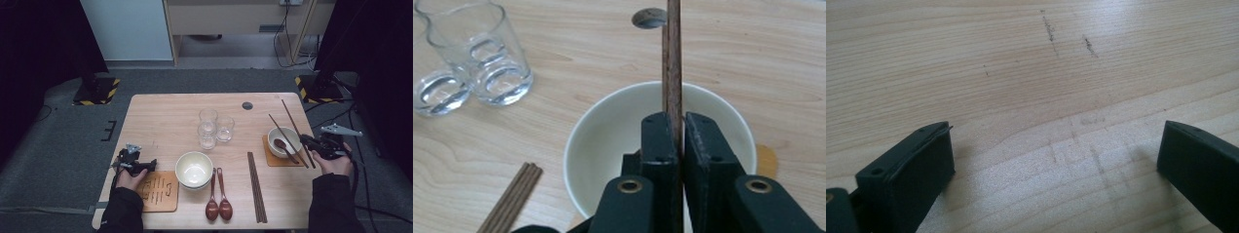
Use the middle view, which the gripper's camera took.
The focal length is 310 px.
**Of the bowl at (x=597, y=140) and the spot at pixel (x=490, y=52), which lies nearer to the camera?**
the bowl at (x=597, y=140)

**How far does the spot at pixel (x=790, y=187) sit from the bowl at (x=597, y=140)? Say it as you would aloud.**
fifteen centimetres

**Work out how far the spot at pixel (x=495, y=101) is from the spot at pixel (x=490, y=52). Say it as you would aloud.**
six centimetres

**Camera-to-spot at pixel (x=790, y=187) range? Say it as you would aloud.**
twenty-three centimetres

